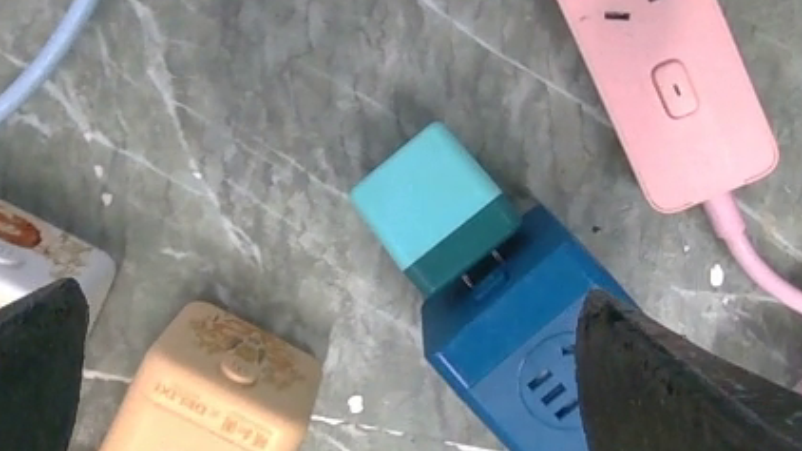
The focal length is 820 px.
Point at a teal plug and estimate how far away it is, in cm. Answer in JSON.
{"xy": [430, 200], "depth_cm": 26.5}
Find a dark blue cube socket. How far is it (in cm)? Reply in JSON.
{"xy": [521, 352], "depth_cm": 24.5}
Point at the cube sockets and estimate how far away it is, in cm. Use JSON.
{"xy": [213, 425], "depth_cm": 25.6}
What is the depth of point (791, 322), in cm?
30.3
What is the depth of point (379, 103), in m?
0.296
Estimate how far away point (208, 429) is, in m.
0.256
